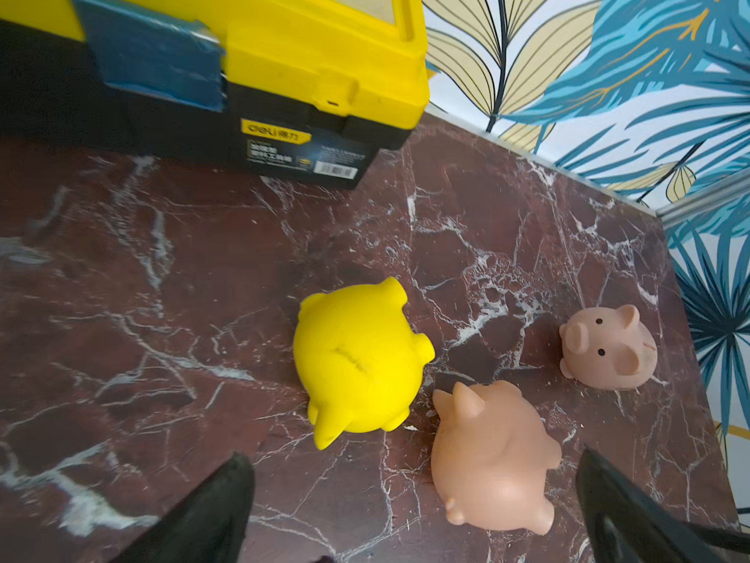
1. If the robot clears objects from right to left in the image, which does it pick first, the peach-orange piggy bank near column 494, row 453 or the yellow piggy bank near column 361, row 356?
the peach-orange piggy bank
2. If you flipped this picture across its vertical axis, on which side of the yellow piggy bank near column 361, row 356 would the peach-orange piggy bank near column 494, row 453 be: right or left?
left
